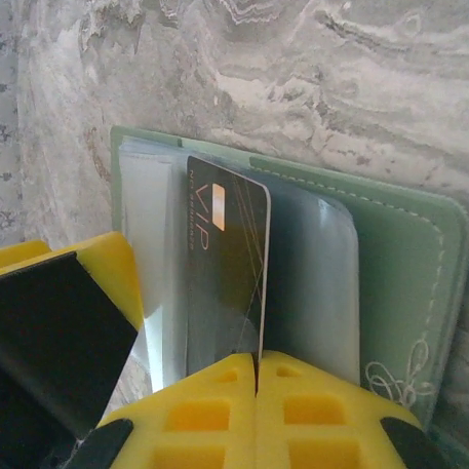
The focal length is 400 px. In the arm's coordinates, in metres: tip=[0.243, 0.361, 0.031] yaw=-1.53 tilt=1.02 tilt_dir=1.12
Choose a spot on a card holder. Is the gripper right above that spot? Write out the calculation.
Card holder: pixel (404, 253)
Going straight down, the gripper lands at: (302, 361)
Offset right in the picture: about 0.032 m
Offset up in the picture: about 0.030 m
Picture right, in the arm's axes = (cos(yaw), sin(yaw)) = (cos(-1.53), sin(-1.53)) = (0.041, -0.999)
Picture up, in the arm's axes = (-sin(yaw), cos(yaw)) = (0.999, 0.041)
Move = offset right * picture right + offset up * picture up = 0.032 * (0.041, -0.999) + 0.030 * (0.999, 0.041) = (0.031, -0.031) m
Goal = tip + move = (0.243, 0.361) + (0.031, -0.031) = (0.274, 0.330) m
Length of the move = sqrt(0.031^2 + (-0.031)^2) = 0.044 m
Lined up (within 0.02 m)? 0.044 >= 0.02, so no
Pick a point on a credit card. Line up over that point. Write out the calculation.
Credit card: pixel (224, 274)
Going straight down, the gripper lands at: (302, 361)
Offset right in the picture: about -0.014 m
Offset up in the picture: about 0.022 m
Picture right, in the arm's axes = (cos(yaw), sin(yaw)) = (cos(-1.53), sin(-1.53)) = (0.041, -0.999)
Picture up, in the arm's axes = (-sin(yaw), cos(yaw)) = (0.999, 0.041)
Move = offset right * picture right + offset up * picture up = -0.014 * (0.041, -0.999) + 0.022 * (0.999, 0.041) = (0.021, 0.015) m
Goal = tip + move = (0.243, 0.361) + (0.021, 0.015) = (0.264, 0.376) m
Length of the move = sqrt(0.021^2 + 0.015^2) = 0.026 m
Lined up to begin with (within 0.02 m)? 0.026 >= 0.02, so no
